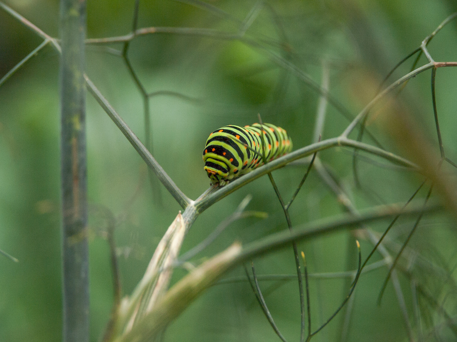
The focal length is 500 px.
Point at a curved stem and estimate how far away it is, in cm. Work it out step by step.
Location: (293, 157)
Opposite edges: (195, 203), (412, 162)
Size in pixels = sqrt((412 - 195)**2 + (203 - 162)**2) = 221 px
Physical size ~ 5.1 cm
Depth = focal length * physical size / size in pixels = 500 * 5.1 / 221 = 11.5 cm
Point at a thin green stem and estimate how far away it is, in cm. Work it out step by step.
Location: (139, 147)
Opposite edges: (84, 75), (186, 206)
Size in pixels = sqrt((186 - 84)**2 + (206 - 75)**2) = 166 px
Physical size ~ 4.0 cm
Depth = focal length * physical size / size in pixels = 500 * 4.0 / 166 = 12.0 cm
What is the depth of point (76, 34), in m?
0.093
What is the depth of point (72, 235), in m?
0.096
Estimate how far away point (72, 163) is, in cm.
9.4
